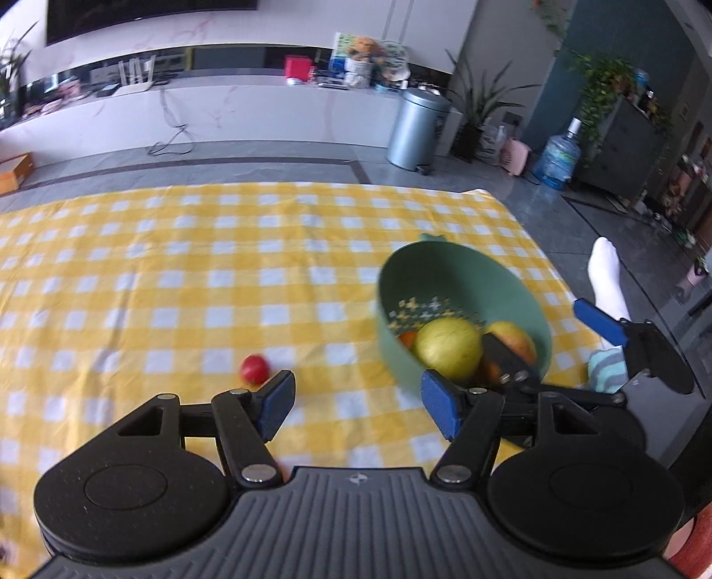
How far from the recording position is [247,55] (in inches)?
53.07

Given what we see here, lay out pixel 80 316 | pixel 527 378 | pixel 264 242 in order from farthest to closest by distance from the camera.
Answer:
pixel 264 242 → pixel 80 316 → pixel 527 378

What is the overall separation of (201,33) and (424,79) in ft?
4.303

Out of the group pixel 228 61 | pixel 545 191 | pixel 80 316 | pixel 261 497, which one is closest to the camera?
pixel 261 497

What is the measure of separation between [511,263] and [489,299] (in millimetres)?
176

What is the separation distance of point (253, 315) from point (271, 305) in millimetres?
24

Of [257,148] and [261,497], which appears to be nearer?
[261,497]

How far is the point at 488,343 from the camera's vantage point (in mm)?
211

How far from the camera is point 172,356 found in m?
0.292

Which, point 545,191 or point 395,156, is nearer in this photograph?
point 395,156

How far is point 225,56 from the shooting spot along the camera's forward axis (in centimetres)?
131.2

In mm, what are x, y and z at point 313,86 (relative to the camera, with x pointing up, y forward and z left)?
(1046, 1394, 220)

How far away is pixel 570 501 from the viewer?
0.146 feet

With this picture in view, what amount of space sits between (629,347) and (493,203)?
54.9 cm

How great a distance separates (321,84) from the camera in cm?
142.2

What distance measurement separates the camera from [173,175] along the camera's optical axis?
1.195 meters

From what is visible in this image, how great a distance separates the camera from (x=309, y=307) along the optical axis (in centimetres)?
37.1

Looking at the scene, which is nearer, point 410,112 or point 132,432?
point 132,432

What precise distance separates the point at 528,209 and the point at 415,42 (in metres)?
1.175

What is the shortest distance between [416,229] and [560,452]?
48.5cm

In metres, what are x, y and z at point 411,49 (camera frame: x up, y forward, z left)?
(1.427, 1.500, -0.307)

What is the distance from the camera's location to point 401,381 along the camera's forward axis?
0.307 meters

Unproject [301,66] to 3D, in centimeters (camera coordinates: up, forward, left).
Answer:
(119.1, 139.5, 29.1)
